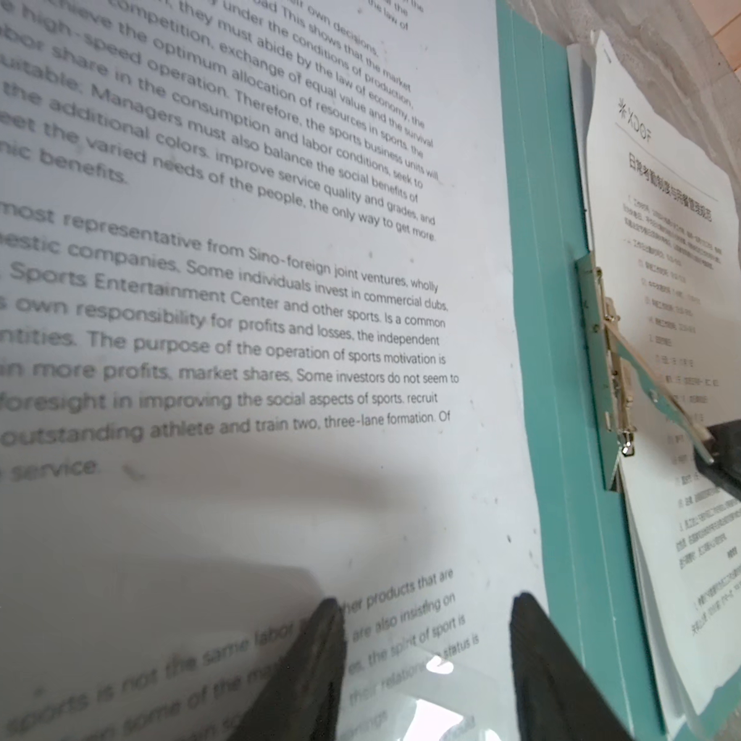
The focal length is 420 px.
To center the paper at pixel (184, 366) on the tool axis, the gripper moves 2.0in left and 2.0in up.
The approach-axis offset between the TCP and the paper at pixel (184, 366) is 0.7in.
